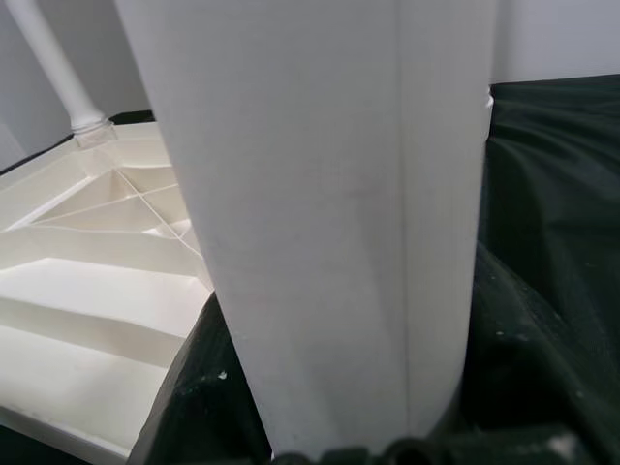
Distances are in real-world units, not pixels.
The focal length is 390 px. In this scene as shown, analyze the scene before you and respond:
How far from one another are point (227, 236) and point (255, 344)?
16 millimetres

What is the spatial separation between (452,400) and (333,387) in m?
0.020

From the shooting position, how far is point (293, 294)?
0.176 ft

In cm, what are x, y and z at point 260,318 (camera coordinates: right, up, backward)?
(-0.7, -1.3, -5.5)

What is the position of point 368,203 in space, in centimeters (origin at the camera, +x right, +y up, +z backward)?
(0.8, 0.3, -5.3)

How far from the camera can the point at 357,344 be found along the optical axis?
0.054 meters

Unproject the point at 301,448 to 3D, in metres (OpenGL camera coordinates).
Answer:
(-0.001, -0.036, -0.064)

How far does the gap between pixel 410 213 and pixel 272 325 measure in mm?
25

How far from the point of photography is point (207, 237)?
55 millimetres

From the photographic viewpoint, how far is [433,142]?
52 millimetres

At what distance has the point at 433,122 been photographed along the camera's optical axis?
51 mm

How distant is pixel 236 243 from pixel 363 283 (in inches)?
0.71

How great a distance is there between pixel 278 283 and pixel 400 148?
0.079 feet

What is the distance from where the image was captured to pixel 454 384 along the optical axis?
0.060 m

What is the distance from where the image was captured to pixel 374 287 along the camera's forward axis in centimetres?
5.3

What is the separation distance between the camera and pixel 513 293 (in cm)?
6.1

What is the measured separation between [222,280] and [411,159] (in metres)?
0.031

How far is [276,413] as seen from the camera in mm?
61
